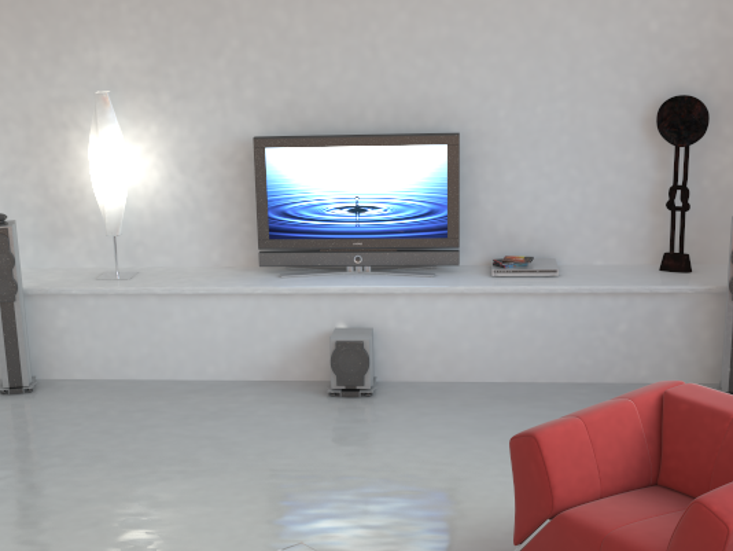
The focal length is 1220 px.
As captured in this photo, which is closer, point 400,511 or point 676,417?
point 676,417

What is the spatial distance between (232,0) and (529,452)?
4.34 m

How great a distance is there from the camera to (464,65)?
813 centimetres

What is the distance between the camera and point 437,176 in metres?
8.06

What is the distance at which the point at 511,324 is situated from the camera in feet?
25.8

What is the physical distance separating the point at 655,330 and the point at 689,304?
0.26 meters

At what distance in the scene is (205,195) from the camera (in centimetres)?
848

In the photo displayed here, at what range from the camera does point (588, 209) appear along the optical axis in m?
8.27

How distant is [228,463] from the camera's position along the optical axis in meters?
6.61

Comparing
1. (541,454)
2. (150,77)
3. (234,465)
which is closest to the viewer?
(541,454)

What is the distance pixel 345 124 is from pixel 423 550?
3.62m

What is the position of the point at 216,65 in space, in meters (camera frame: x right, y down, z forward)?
(-1.01, -1.40, 8.27)

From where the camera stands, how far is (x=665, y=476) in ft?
17.2

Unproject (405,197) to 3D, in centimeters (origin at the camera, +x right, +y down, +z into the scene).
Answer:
(26, -51, 811)

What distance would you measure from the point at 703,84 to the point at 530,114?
111cm

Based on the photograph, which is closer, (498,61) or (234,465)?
(234,465)

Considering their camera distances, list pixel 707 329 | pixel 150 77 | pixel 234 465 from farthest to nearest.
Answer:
1. pixel 150 77
2. pixel 707 329
3. pixel 234 465

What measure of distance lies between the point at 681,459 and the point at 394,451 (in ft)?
6.47

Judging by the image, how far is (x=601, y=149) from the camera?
8173 millimetres

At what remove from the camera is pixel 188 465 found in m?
6.60

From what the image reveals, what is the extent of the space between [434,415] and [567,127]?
220 cm

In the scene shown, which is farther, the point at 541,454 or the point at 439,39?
the point at 439,39

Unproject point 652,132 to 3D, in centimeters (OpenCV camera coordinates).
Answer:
(187, -93, 813)
